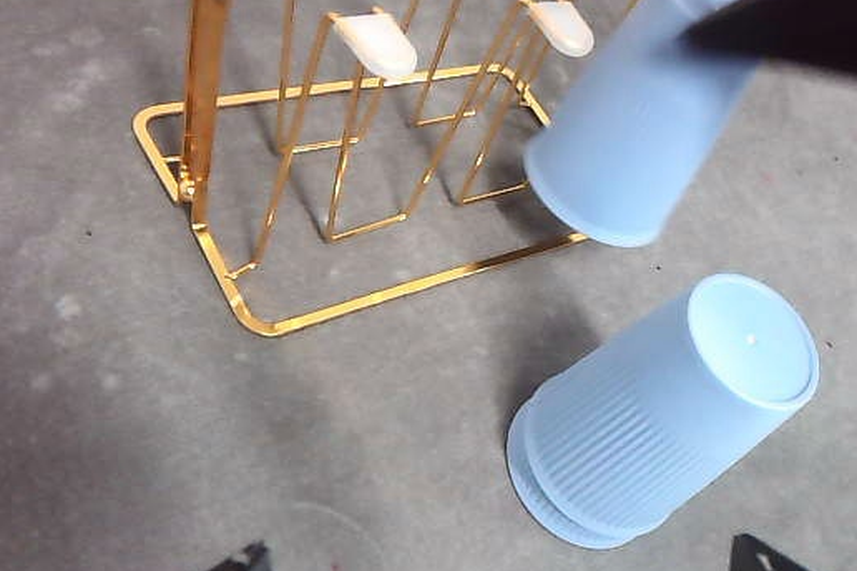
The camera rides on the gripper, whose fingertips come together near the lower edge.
- Please report the distance between the fingertips and the cupholder at pixel <226, 264>.
- ~26.2cm
